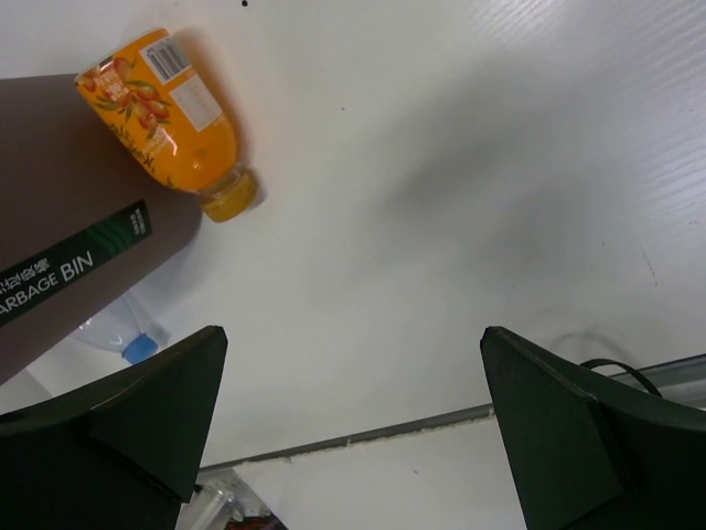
- How far does the arm still need to advance before the fingertips are even with the orange bottle at [146, 91] (cm)?
- That'd be 15.3 cm.
- Need the left-right offset of the orange bottle at [146, 91] wrt the fingertips. Give it in cm.
- About 11.6 cm left, I think.
